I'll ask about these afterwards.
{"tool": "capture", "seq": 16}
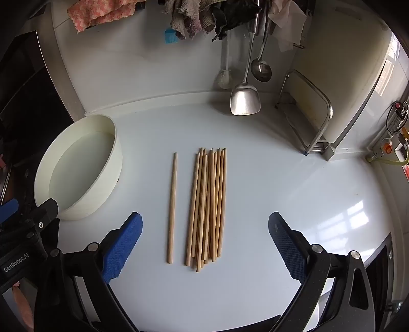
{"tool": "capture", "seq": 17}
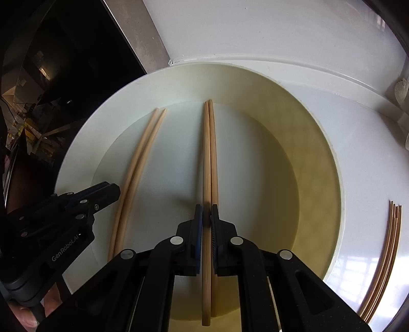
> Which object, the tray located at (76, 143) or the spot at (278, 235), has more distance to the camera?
The tray located at (76, 143)
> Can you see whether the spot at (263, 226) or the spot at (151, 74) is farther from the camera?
The spot at (151, 74)
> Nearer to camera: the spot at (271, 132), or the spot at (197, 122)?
The spot at (271, 132)
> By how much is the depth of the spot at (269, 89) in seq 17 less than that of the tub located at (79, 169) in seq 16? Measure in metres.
0.186 meters
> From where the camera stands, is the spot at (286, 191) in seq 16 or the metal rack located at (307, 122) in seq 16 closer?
The spot at (286, 191) in seq 16
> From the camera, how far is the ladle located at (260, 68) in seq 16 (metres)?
0.326 meters
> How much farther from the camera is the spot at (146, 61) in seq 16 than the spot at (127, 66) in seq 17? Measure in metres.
0.161 meters
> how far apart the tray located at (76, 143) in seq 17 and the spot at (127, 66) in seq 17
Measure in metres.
0.129 meters
